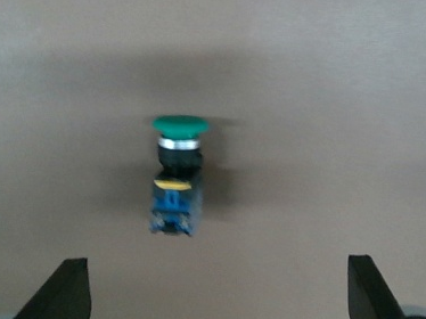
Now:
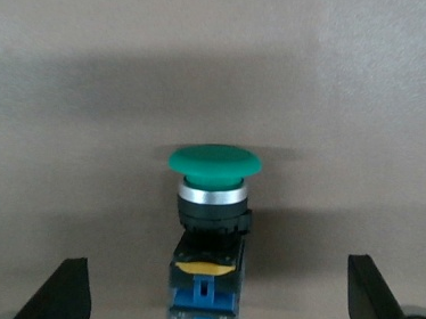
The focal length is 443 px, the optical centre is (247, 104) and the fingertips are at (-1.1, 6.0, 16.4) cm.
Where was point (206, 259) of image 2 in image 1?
[173, 181]
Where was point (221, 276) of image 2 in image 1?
[182, 191]
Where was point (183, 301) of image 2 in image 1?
[159, 206]
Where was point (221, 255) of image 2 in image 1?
[183, 179]
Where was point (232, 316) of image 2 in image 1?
[189, 216]
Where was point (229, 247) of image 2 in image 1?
[188, 175]
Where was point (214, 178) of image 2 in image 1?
[179, 133]
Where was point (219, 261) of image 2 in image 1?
[181, 182]
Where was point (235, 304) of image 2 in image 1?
[191, 209]
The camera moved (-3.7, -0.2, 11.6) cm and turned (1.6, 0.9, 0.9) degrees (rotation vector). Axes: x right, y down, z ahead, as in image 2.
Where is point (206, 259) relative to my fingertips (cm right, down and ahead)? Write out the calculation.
In image 1: (173, 181)
Lens distortion: small
With the camera's turn undone = (173, 181) rotated by (-1.6, -0.9, -0.9) degrees = (167, 195)
Disparity in y = 195 - 259 = -64 px
Pixels from centre = 195 - 104 = 91 px
Depth = (focal length * move down - pixels from centre * move ahead) / disparity = (443 * (-0.2) - 91 * 11.6) / (-64) = (-88.6 - 1055.6) / (-64) = -1144.2 / (-64) = 17.9 cm
Right of the camera = (x - centre x) * depth / focal length = (206 - 247) * 17.9 / 443 = -1.7 cm
Down from the camera = (y - centre y) * depth / focal length = (259 - 104) * 17.9 / 443 = 6.3 cm
From the fingertips = (right, down, depth) - fingertips = (-1.7, 6.3, 17.9) - (-1.1, 6.0, 16.4) = (-0.6, 0.3, 1.5) cm
Between the fingers? no
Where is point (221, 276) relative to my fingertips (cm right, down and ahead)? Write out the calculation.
In image 1: (182, 191)
Lens distortion: small
With the camera's turn undone = (182, 191) rotated by (-1.6, -0.9, -0.9) degrees = (176, 205)
Disparity in y = 205 - 276 = -71 px
Pixels from centre = 205 - 104 = 101 px
Depth = (focal length * move down - pixels from centre * move ahead) / disparity = (443 * (-0.2) - 101 * 11.6) / (-71) = (-88.6 - 1171.6) / (-71) = -1260.2 / (-71) = 17.7 cm
Right of the camera = (x - centre x) * depth / focal length = (221 - 247) * 17.7 / 443 = -1.0 cm
Down from the camera = (y - centre y) * depth / focal length = (276 - 104) * 17.7 / 443 = 6.9 cm
From the fingertips = (right, down, depth) - fingertips = (-1.0, 6.9, 17.7) - (-1.1, 6.0, 16.4) = (0.1, 0.9, 1.3) cm
Between the fingers? maybe
